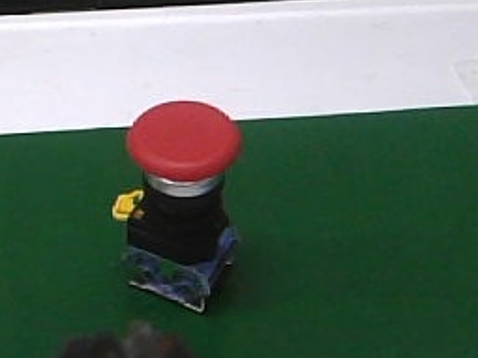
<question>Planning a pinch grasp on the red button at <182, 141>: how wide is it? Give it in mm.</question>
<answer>38mm</answer>
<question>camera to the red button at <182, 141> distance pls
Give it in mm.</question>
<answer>307mm</answer>
